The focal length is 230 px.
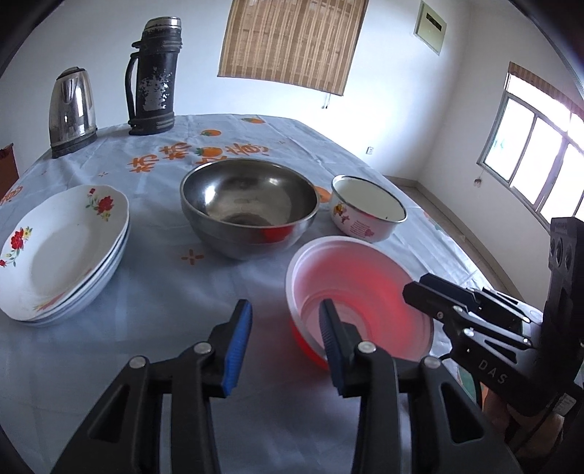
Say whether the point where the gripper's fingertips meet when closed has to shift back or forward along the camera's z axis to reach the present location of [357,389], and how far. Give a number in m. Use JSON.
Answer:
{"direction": "back", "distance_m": 0.072}

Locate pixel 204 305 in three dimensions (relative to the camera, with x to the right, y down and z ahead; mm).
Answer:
(-64, 44, 165)

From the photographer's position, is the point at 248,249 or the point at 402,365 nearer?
the point at 402,365

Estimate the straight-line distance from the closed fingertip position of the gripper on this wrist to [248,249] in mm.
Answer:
62

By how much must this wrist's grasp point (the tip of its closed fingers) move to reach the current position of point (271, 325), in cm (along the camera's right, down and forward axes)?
(-1.1, 2.4, 3.5)

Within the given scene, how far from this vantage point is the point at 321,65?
1.461m

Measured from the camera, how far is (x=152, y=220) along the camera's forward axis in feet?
0.720

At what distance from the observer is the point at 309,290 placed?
16.7cm

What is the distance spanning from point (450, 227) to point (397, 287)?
3.041m

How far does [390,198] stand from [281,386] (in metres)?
0.272

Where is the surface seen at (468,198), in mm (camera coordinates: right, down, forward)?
(2480, -690, 2201)

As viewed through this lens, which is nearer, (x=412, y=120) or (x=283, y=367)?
(x=283, y=367)

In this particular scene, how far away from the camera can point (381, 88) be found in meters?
1.745

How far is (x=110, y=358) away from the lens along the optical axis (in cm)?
11.0

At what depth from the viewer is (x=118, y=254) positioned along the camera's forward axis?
5.48 inches

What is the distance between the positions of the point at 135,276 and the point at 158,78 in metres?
0.500

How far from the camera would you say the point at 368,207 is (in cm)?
30.5

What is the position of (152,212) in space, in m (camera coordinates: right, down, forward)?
(-0.158, -0.045, 0.230)

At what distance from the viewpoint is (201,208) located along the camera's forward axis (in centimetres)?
20.2

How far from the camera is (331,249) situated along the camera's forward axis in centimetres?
17.0

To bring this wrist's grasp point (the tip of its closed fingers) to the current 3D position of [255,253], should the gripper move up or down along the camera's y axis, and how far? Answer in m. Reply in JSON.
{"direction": "up", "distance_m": 0.031}

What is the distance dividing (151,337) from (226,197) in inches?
6.14

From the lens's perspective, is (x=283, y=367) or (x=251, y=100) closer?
(x=283, y=367)

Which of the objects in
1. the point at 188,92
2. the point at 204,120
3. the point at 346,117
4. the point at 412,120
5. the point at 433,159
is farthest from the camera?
the point at 433,159

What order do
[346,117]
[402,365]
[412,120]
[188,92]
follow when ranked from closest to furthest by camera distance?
[402,365] → [188,92] → [346,117] → [412,120]

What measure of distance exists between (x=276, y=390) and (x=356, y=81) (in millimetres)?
2405

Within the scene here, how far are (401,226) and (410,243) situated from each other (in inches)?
1.63
